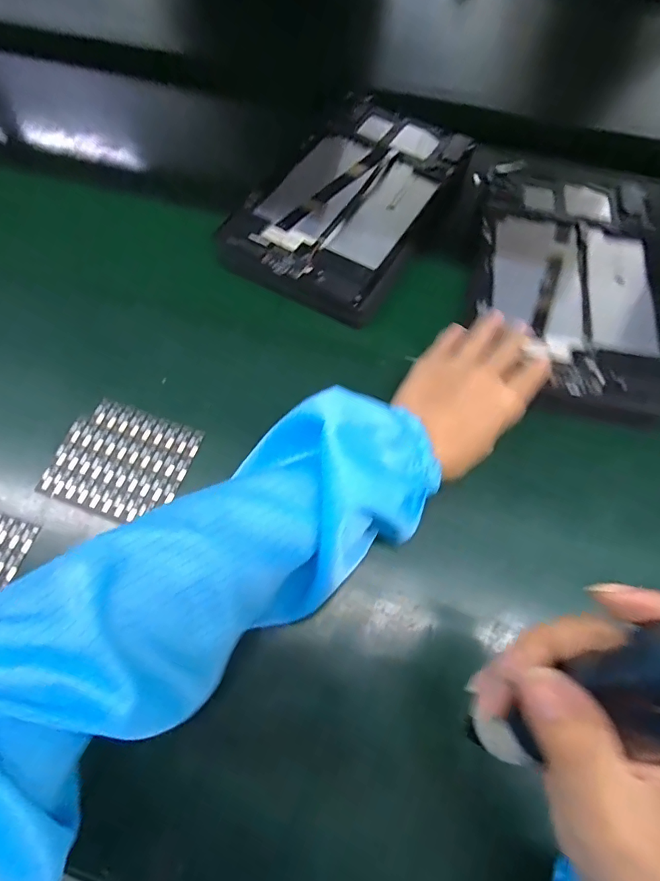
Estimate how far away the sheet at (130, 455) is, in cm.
35.9
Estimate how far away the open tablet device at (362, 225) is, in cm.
45.1
